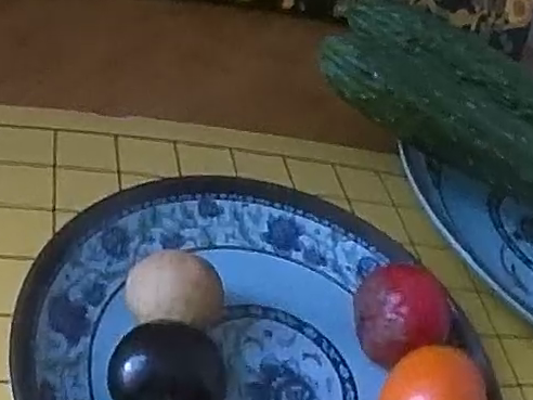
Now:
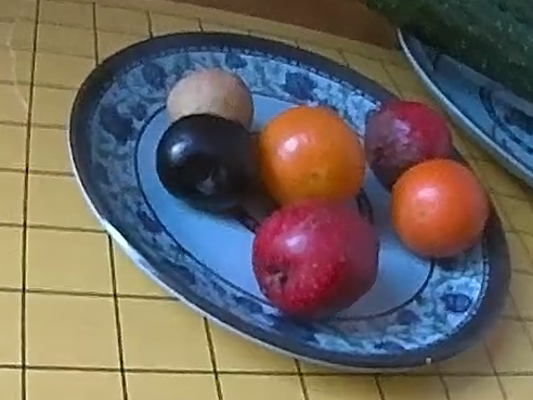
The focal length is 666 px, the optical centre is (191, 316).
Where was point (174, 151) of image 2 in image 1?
[127, 370]
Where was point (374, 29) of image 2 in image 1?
[371, 136]
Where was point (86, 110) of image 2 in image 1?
[33, 304]
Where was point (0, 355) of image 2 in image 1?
out of view
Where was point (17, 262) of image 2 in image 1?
out of view
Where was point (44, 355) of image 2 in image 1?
out of view
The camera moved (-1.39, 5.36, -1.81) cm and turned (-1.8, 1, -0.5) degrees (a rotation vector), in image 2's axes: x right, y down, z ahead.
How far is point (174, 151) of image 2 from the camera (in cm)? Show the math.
In image 1: (127, 370)
Lens distortion: small
With the camera's turn undone = (127, 370) rotated by (1.8, -1, 0.5) degrees = (115, 348)
Disparity in y = 348 - 151 = 197 px
Pixels from centre = 348 - 316 = 32 px
Depth = (focal length * move down - pixels from centre * move ahead) / disparity = (666 * 5.36 - 32 * (-1.81)) / 197 = (3569.76 - (-57.92)) / 197 = 3627.68 / 197 = 18.4 cm
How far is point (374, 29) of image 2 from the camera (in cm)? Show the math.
In image 1: (371, 136)
Lens distortion: too large to triangulate
Estimated depth ~ 32.8 cm
